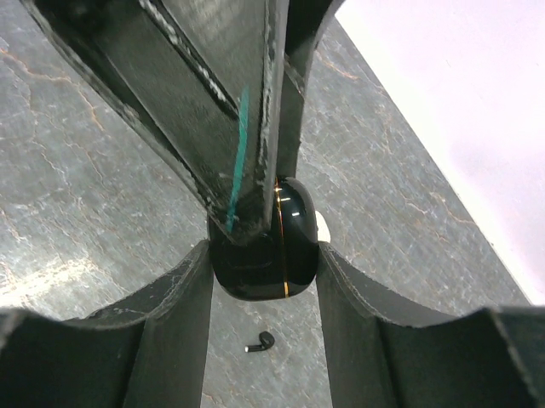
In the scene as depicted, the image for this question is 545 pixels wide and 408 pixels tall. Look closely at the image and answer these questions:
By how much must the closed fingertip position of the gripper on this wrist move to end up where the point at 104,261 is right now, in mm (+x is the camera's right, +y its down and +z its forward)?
(-161, 35, 174)

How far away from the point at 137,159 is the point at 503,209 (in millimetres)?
601

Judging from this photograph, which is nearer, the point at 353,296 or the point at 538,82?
the point at 353,296

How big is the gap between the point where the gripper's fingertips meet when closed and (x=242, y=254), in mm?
22

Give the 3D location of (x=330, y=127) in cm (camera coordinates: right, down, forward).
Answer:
(9.7, -12.6, 53.7)

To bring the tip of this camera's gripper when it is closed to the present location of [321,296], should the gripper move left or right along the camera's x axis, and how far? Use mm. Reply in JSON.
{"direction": "right", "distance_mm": 22}

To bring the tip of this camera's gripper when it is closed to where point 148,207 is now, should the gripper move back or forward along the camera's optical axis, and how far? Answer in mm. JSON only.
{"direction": "forward", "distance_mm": 213}

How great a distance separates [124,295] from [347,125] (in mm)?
421

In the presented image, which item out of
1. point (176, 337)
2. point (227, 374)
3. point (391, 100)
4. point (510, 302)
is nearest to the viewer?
point (176, 337)

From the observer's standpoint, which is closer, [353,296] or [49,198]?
[353,296]

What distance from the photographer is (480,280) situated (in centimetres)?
53.4

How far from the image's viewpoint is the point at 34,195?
321mm

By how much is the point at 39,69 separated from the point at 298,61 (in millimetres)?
364

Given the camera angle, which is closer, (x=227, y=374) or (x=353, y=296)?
(x=353, y=296)

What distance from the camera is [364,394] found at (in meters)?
0.074

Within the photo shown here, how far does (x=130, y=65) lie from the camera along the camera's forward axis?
0.089 m

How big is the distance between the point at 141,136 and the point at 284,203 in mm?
57

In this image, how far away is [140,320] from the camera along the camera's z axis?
68 mm

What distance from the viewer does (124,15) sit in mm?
85

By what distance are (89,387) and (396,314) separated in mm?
60

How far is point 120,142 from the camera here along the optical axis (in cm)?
38.0

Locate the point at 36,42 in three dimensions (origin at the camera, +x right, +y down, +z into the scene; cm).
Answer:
(-27.6, -19.1, 38.8)

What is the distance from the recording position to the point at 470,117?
0.576m

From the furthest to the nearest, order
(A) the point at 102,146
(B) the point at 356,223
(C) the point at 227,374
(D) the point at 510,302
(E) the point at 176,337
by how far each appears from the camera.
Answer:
(D) the point at 510,302 → (B) the point at 356,223 → (A) the point at 102,146 → (C) the point at 227,374 → (E) the point at 176,337

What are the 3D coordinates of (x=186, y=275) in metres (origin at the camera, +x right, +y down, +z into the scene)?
(-0.026, 0.022, 0.103)

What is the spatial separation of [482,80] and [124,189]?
1.884ft

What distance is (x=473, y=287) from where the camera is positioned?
1.705 feet
